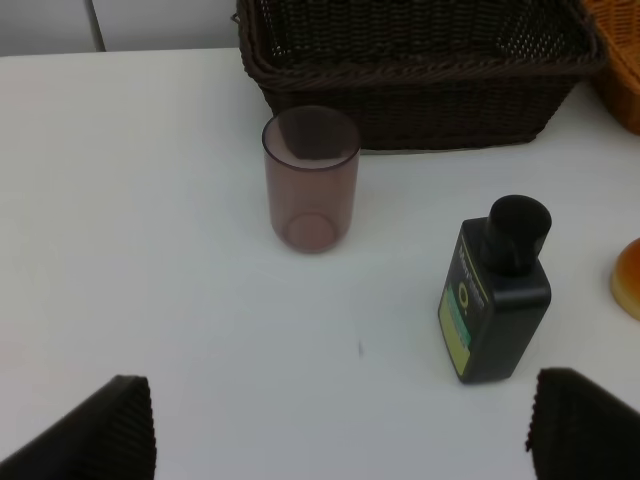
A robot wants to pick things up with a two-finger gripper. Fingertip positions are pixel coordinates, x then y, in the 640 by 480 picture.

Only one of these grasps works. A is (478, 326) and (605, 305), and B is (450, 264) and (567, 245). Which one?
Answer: B

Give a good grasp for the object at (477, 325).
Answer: [[457, 228], [553, 285]]

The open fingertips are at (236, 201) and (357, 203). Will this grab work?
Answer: No

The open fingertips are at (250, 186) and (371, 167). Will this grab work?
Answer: Yes

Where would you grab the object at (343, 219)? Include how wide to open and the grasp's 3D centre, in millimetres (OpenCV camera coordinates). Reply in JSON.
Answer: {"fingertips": [[249, 168], [371, 172]], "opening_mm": 89, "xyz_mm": [-10, -54, 440]}

